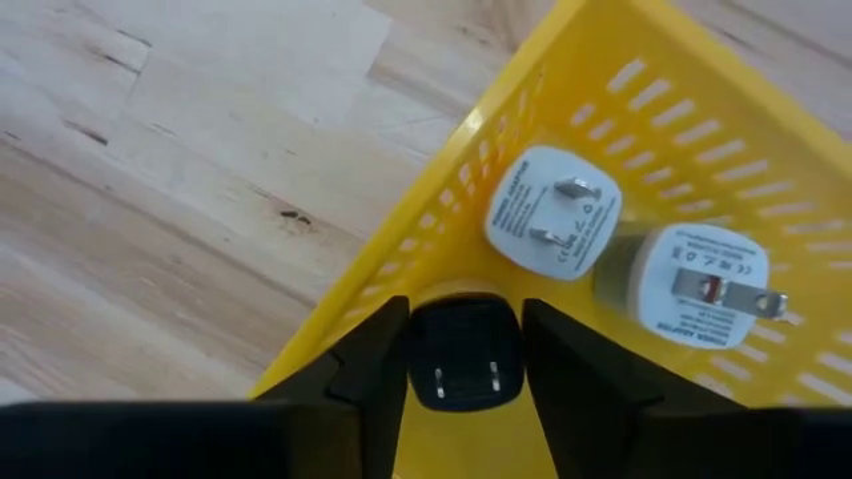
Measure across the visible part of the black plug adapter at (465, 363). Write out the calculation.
True size: about 2.6 cm
Edges: (458, 297), (471, 412)
Size in pixels = sqrt((471 - 458)^2 + (412 - 297)^2) = 116 px
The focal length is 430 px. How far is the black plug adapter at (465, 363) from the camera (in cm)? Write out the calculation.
Depth = focal length * true size / size in pixels = 430 * 2.6 / 116 = 9.6 cm
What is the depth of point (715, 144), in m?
0.099
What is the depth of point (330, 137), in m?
0.145
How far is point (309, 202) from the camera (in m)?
0.146
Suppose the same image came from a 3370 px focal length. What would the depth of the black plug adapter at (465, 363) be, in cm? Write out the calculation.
Depth = focal length * true size / size in pixels = 3370 * 2.6 / 116 = 75.5 cm
